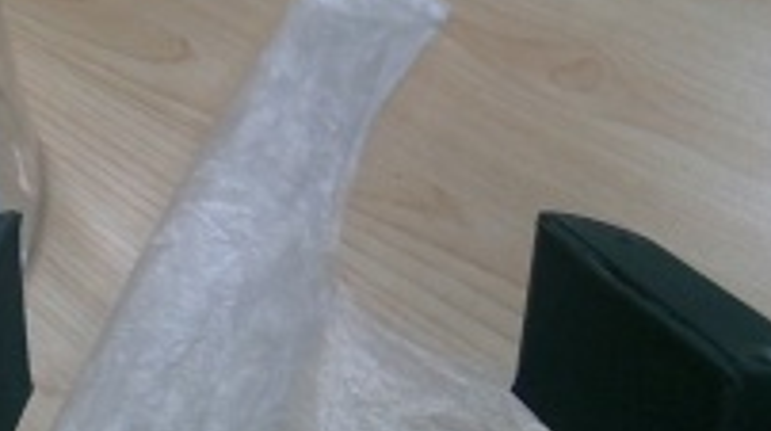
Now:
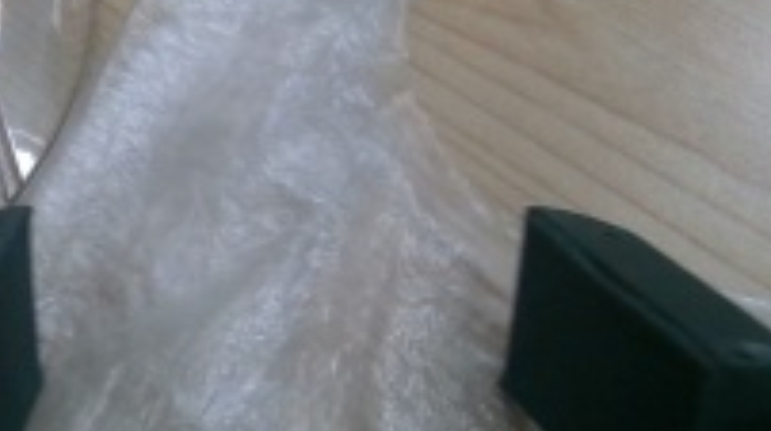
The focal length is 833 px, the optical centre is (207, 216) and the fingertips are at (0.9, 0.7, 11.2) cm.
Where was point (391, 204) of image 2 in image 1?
[333, 343]
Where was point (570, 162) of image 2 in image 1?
[455, 306]
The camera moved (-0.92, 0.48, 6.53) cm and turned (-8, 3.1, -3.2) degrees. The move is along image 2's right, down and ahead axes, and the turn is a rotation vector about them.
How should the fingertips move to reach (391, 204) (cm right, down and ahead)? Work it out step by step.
In image 1: (333, 343)
Lens distortion: small
With the camera's turn undone = (333, 343) rotated by (8, -3.1, 3.2) degrees = (282, 231)
Shift in x = 282 - 391 = -109 px
Pixels from centre = 282 - 207 = 75 px
Depth = (focal length · move right - pixels from centre · move ahead) / shift = (833 · (-0.92) - 75 · 6.53) / (-109) = (-766.36 - 489.75) / (-109) = -1256.11 / (-109) = 11.5 cm
Right of the camera = (x - centre x) · depth / focal length = (391 - 207) · 11.5 / 833 = 2.5 cm
Down from the camera = (y - centre y) · depth / focal length = (204 - 216) · 11.5 / 833 = -0.2 cm
From the fingertips = (right, down, depth) - fingertips = (2.5, -0.2, 11.5) - (0.9, 0.7, 11.2) = (1.6, -0.9, 0.3) cm
Would closing now pinch that exact spot? maybe
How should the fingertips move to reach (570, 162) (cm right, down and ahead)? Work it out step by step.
In image 1: (455, 306)
Lens distortion: small
With the camera's turn undone = (455, 306) rotated by (8, -3.1, 3.2) degrees = (403, 201)
Shift in x = 403 - 570 = -167 px
Pixels from centre = 403 - 207 = 196 px
Depth = (focal length · move right - pixels from centre · move ahead) / shift = (833 · (-0.92) - 196 · 6.53) / (-167) = (-766.36 - 1279.88) / (-167) = -2046.24 / (-167) = 12.3 cm
Right of the camera = (x - centre x) · depth / focal length = (570 - 207) · 12.3 / 833 = 5.4 cm
Down from the camera = (y - centre y) · depth / focal length = (162 - 216) · 12.3 / 833 = -0.8 cm
From the fingertips = (right, down, depth) - fingertips = (5.4, -0.8, 12.3) - (0.9, 0.7, 11.2) = (4.5, -1.5, 1.1) cm
Would closing now pinch that exact spot? maybe
